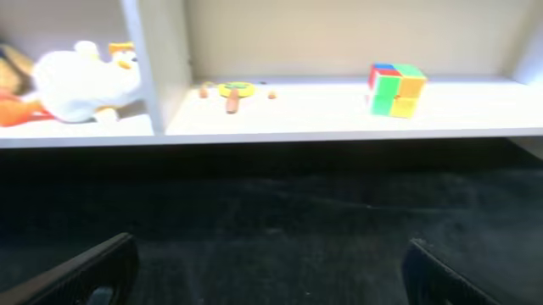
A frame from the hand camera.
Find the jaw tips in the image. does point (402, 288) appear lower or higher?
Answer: lower
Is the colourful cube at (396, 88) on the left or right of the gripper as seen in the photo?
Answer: right
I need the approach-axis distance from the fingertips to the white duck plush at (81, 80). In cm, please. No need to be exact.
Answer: 19 centimetres
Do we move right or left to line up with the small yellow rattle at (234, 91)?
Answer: left
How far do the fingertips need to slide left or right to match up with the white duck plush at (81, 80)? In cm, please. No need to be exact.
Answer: 19 centimetres to the left
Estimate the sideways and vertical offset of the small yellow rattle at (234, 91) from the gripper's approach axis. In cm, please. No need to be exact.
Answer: 5 centimetres to the left, 3 centimetres down
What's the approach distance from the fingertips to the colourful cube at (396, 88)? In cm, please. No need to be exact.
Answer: 24 centimetres
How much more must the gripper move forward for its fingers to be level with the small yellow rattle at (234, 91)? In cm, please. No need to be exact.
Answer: 30 centimetres
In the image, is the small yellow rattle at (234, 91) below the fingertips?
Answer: no
